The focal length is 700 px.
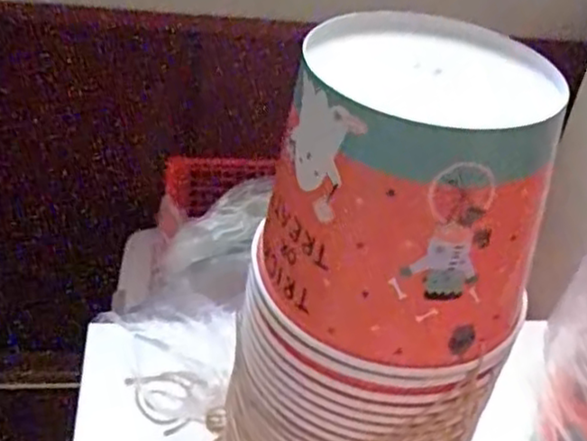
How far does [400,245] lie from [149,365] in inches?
14.16

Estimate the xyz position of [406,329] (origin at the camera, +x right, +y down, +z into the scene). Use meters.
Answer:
(0.056, 0.055, 0.352)

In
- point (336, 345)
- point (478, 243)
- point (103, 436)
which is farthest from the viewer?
point (103, 436)

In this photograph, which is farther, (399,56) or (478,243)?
(399,56)

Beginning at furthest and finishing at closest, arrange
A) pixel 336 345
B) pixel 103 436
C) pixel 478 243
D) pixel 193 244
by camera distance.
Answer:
1. pixel 193 244
2. pixel 103 436
3. pixel 336 345
4. pixel 478 243

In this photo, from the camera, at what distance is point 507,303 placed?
1.207 ft

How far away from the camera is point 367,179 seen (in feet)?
1.06

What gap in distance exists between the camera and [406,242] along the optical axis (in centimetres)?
32.9

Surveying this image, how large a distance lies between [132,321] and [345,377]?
0.33 meters

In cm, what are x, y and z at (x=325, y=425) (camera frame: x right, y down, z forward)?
(1.9, 11.7, 40.3)

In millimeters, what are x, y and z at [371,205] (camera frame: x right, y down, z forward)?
(37, -7, 329)

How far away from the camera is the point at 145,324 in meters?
0.65

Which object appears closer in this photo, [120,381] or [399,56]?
[399,56]

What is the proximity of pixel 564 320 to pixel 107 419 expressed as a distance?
0.38 meters

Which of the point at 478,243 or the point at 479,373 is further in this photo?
the point at 479,373

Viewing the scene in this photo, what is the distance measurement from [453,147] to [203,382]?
391 mm

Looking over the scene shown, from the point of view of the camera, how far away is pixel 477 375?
0.38m

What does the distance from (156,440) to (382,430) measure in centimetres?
25.7

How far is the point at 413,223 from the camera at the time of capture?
1.063 feet

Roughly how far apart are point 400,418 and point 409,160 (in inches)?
5.99

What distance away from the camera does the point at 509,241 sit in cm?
34.0

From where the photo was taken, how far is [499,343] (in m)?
0.38

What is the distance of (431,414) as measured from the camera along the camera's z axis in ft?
1.26
